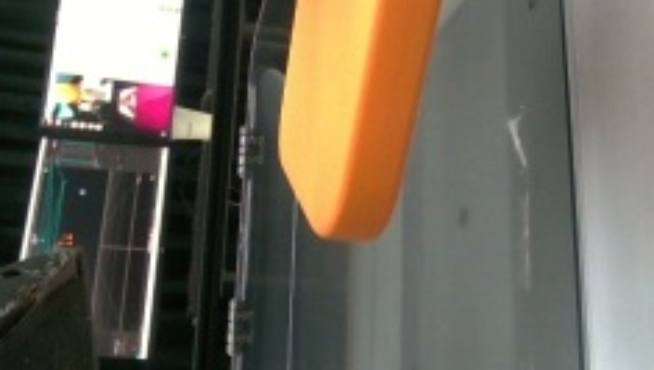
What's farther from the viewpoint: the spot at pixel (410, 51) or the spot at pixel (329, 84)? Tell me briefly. The spot at pixel (329, 84), it's more distant.
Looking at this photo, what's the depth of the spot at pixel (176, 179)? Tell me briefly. Depth: 175.2 cm.
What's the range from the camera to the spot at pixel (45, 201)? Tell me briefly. Looks like 165.0 cm.
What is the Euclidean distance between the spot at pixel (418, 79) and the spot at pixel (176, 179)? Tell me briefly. About 171.2 cm.
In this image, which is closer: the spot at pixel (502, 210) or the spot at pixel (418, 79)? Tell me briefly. It's the spot at pixel (418, 79).
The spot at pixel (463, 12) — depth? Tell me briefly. Somewhere near 31.4 cm.
